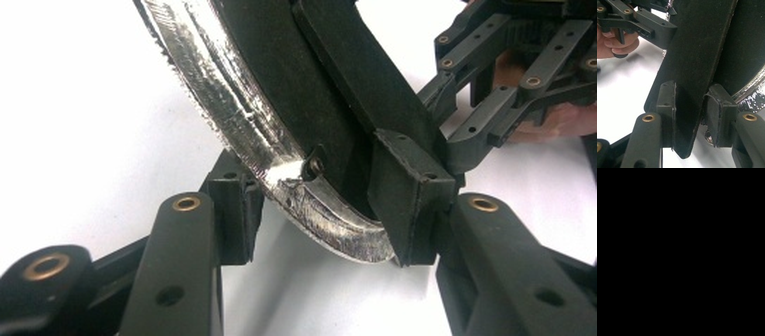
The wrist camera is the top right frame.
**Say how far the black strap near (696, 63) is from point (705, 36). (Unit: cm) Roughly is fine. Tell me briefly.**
The distance of the black strap near (696, 63) from point (705, 36) is about 3 cm.

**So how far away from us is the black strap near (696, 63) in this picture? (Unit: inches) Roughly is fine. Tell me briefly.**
The z-distance from the camera to the black strap near (696, 63) is 4 in.

